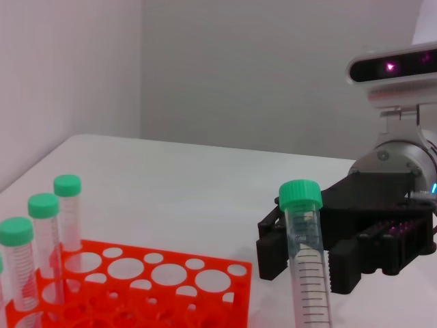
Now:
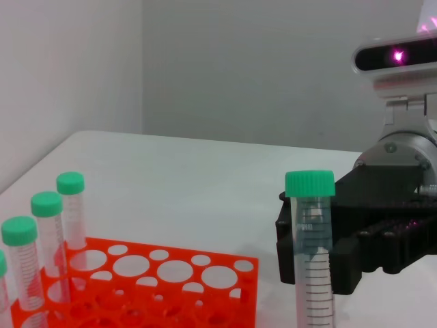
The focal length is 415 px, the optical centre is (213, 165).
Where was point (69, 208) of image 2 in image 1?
[65, 210]
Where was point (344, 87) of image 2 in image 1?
[341, 94]
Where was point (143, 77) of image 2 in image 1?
[142, 81]
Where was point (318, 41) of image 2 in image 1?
[316, 49]
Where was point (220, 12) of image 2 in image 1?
[219, 19]
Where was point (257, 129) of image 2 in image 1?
[254, 135]
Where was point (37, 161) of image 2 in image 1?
[34, 163]
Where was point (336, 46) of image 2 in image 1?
[334, 55]
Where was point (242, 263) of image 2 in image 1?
[235, 267]
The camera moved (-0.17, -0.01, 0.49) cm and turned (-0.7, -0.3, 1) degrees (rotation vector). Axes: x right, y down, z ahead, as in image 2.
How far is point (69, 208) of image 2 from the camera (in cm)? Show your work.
In image 1: (65, 210)
Lens distortion: small
With the camera's turn undone = (65, 210) rotated by (0.7, 0.3, -1) degrees = (68, 207)
Disparity in x = 68 - 69 = -1 px, too small to triangulate
Depth ≈ 34.3 cm
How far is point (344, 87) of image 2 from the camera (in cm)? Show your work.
In image 1: (341, 94)
Lens distortion: small
With the camera's turn undone = (341, 94) rotated by (0.7, 0.3, -1) degrees = (342, 86)
Disparity in x = 342 - 344 = -2 px, too small to triangulate
Depth ≈ 107.8 cm
